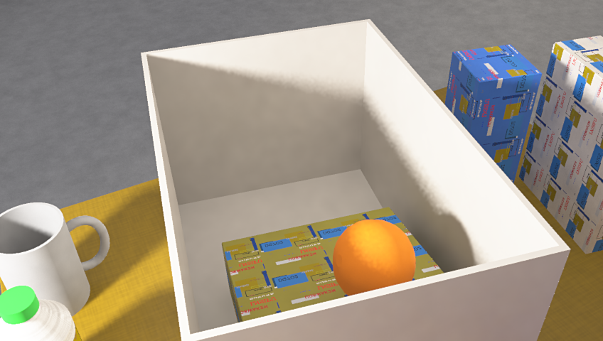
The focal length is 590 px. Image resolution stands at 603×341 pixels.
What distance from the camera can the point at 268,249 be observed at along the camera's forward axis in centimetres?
61.0

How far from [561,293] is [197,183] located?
44.5 centimetres

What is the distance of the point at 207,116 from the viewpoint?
0.698m

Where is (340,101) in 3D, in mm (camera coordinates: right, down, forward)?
(48, -85, 738)

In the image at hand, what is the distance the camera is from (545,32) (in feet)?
8.135

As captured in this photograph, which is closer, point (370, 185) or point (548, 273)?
point (548, 273)

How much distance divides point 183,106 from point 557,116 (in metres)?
0.434

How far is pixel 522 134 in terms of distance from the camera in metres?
0.675

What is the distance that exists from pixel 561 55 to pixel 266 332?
49.2 centimetres

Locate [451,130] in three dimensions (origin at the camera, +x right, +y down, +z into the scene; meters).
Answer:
(0.132, -0.036, 0.525)

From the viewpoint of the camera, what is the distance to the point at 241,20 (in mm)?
2644

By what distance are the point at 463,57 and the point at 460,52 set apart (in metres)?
0.010

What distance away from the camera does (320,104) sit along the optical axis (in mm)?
732

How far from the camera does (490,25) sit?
8.333 ft

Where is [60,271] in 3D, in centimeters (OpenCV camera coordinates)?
(-24.3, 10.2, 60.0)

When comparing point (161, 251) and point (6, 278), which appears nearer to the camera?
point (6, 278)

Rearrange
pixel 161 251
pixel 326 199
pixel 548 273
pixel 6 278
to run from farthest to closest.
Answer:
pixel 326 199
pixel 161 251
pixel 6 278
pixel 548 273

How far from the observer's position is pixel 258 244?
0.619 metres

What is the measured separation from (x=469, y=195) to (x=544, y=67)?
6.399ft

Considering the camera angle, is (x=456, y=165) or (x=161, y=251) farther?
(x=161, y=251)

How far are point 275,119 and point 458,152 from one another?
27.2 cm

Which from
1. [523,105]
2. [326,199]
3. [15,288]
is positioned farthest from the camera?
[326,199]

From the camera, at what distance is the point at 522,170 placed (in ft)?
2.581
